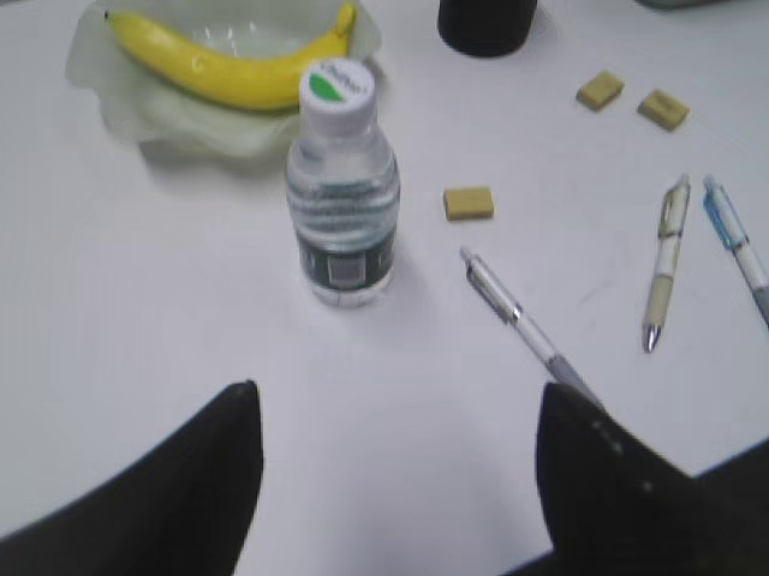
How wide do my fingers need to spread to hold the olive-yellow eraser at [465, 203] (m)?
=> 0.02 meters
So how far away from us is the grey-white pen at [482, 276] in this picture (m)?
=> 0.39 meters
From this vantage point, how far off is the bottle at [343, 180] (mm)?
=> 268 millimeters
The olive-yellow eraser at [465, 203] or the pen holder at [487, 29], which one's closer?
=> The olive-yellow eraser
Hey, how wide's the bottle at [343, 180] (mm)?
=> 55 millimeters
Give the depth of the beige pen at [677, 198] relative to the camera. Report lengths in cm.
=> 42 centimeters
